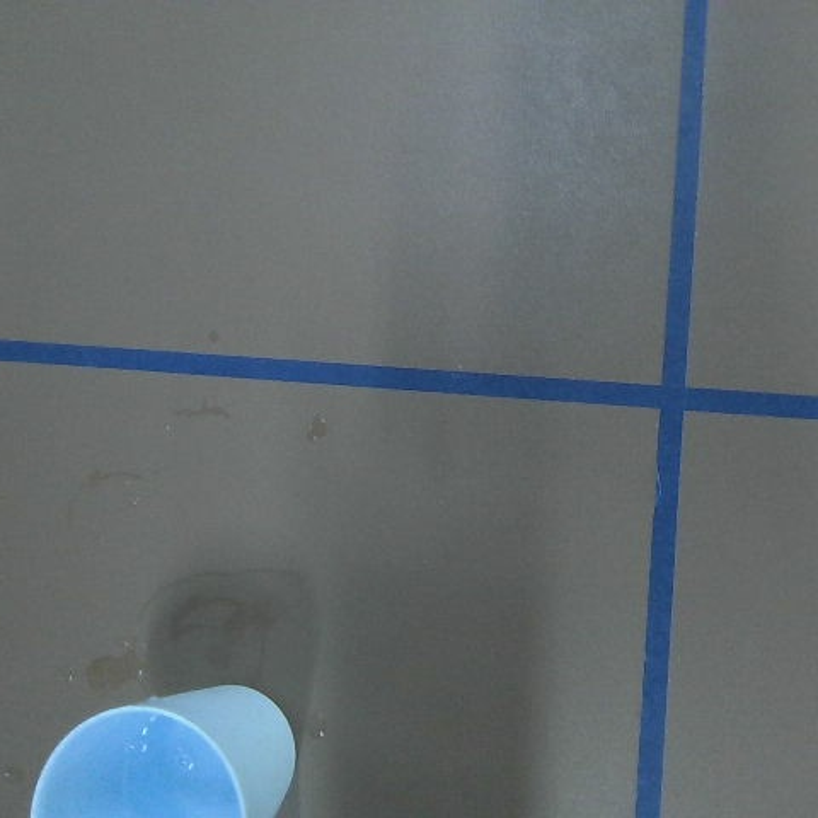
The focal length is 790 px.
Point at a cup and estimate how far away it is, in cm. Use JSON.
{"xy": [246, 757], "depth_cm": 27.4}
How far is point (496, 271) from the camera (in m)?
0.353
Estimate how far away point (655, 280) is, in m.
0.344
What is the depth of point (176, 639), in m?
0.350
